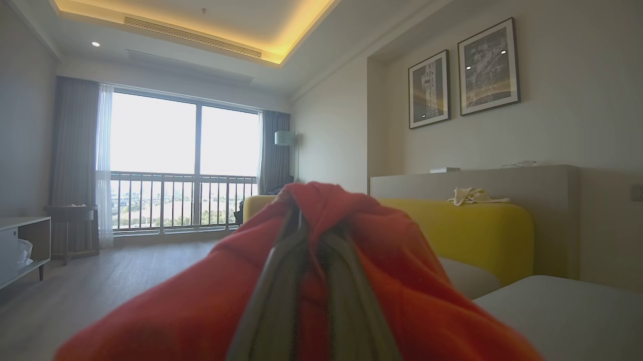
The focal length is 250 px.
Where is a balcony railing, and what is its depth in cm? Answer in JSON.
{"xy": [159, 199], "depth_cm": 324.0}
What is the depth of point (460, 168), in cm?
192.9
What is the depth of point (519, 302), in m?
0.765
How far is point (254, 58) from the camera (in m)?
3.004
